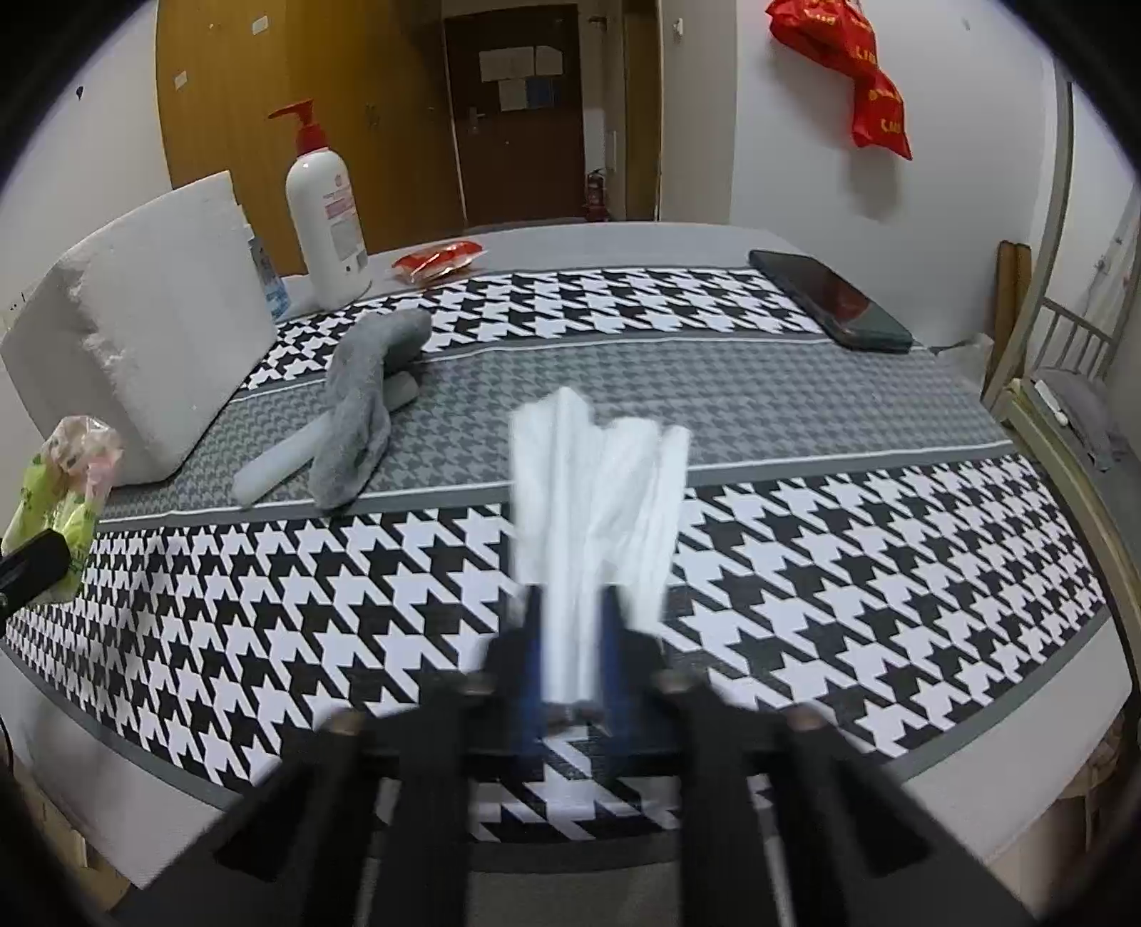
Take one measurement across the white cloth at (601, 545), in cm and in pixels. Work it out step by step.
Physical span ≈ 5.3 cm
Edge pixels: (513, 545), (674, 545)
Apparent span = 674 - 513 = 161 px
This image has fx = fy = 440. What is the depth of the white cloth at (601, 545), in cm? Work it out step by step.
Distance from the camera = focal length * physical span / apparent span = 440 * 5.3 / 161 = 14.5 cm
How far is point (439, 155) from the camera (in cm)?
235.2
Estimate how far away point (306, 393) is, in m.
0.23
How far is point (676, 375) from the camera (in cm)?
21.6
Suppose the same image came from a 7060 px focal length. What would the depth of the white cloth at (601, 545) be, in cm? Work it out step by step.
Distance from the camera = focal length * physical span / apparent span = 7060 * 5.3 / 161 = 232.4 cm
